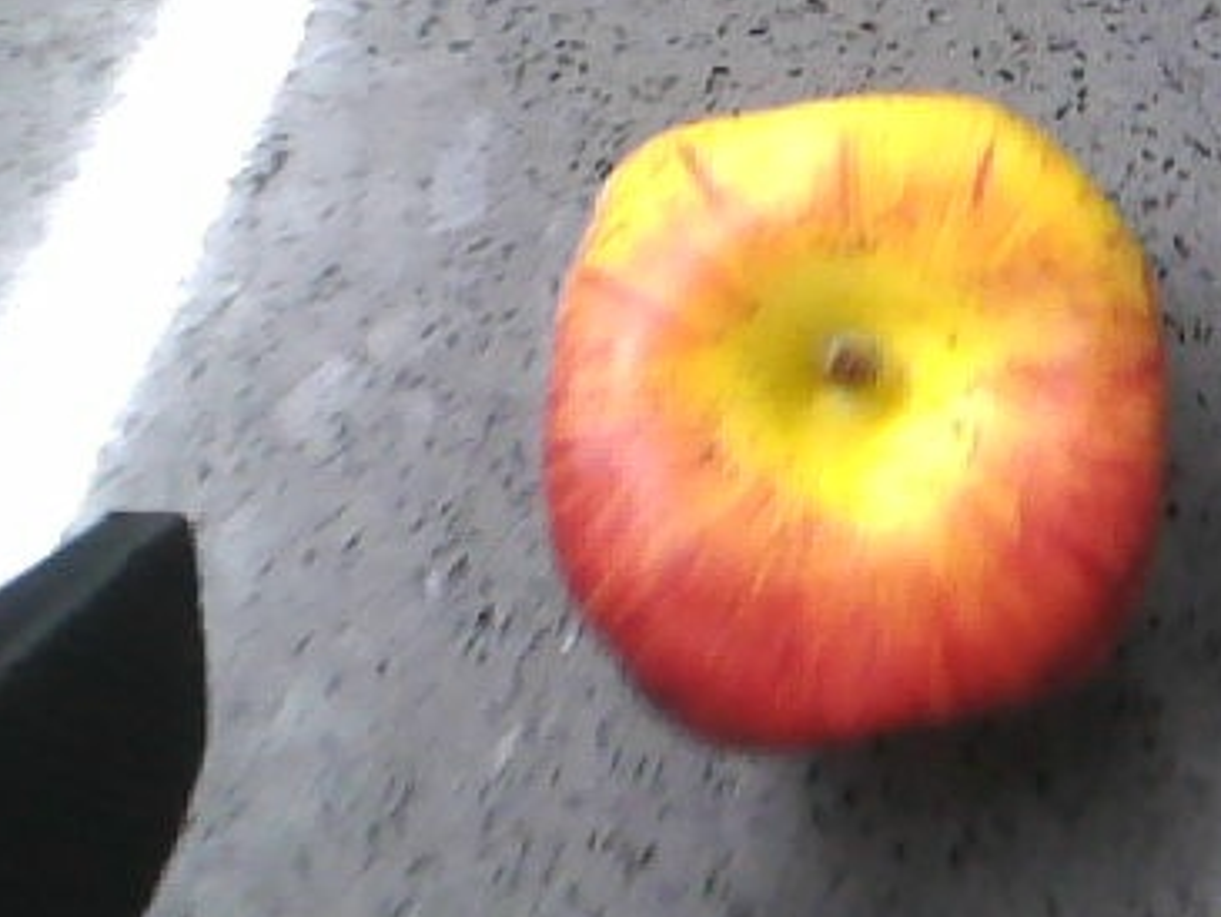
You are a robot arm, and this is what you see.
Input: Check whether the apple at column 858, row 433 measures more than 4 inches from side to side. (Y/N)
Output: N
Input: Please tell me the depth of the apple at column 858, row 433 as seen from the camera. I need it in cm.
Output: 16.0
